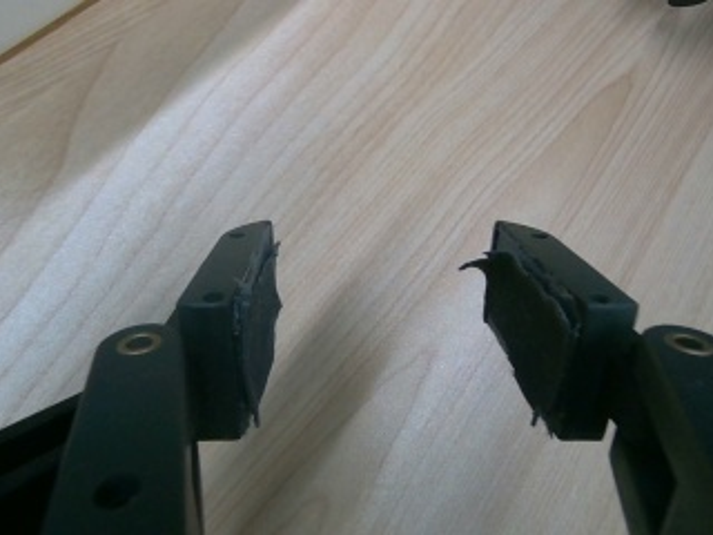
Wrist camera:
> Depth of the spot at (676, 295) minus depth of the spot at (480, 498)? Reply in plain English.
About 0.034 m further away.
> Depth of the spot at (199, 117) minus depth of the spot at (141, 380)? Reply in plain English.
About 0.083 m further away.
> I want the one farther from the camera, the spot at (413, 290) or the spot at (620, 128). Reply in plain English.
That's the spot at (620, 128).
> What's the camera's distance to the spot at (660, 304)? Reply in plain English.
That's 0.164 m.
